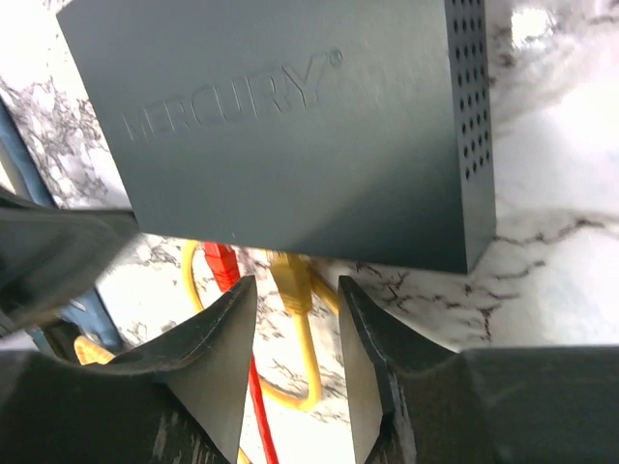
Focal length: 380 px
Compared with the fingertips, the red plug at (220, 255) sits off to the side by 3.5 centimetres left.
